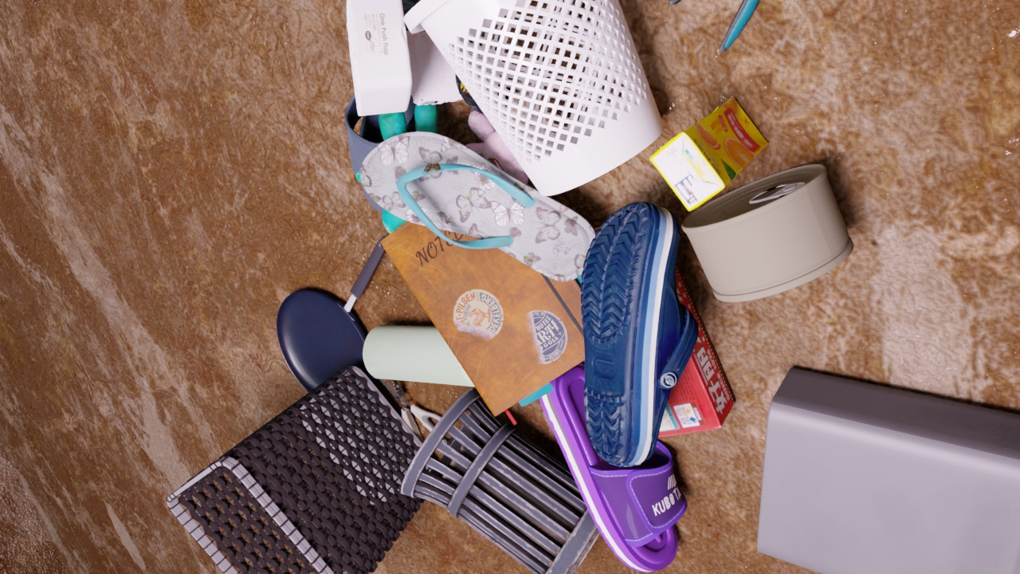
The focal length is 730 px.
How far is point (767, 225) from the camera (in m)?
0.61
